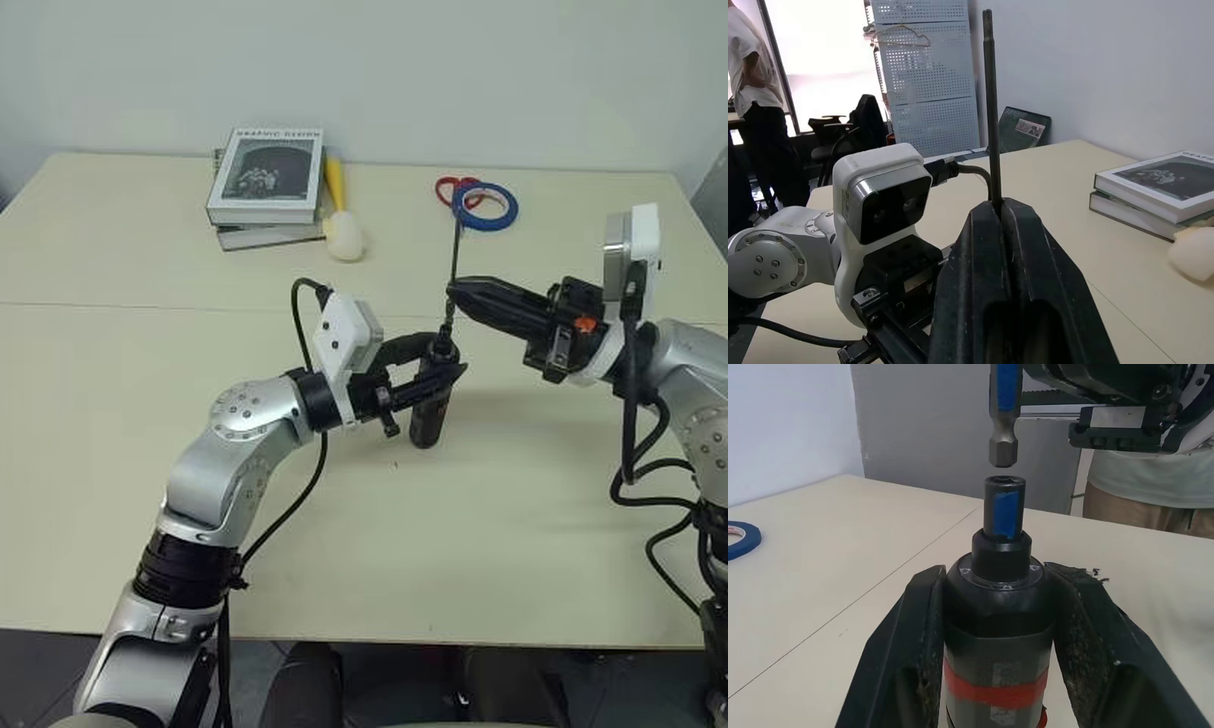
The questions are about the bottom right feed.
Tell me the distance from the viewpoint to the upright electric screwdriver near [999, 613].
~7.5 cm
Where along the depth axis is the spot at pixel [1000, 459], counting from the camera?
~7.3 cm
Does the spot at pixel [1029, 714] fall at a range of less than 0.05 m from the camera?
no
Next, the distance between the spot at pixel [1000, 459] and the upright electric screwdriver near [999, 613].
~3.8 cm
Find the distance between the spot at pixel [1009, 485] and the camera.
~7.5 cm
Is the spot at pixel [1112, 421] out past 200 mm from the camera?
no
